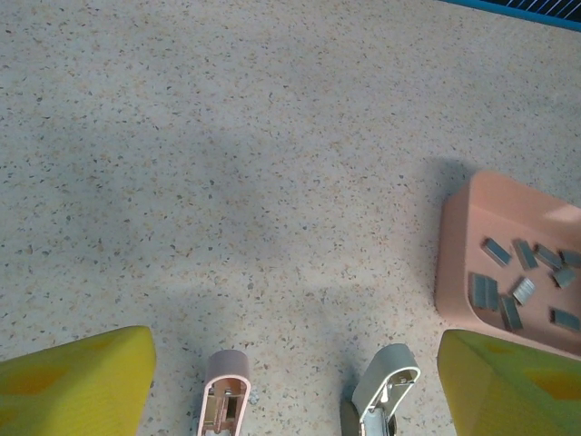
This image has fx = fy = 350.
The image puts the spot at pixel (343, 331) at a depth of 0.258 metres.
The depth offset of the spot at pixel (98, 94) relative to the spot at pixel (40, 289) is 0.056 metres.
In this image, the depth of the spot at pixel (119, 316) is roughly 0.222 metres.
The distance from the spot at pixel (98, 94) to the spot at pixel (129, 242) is 0.123 metres.
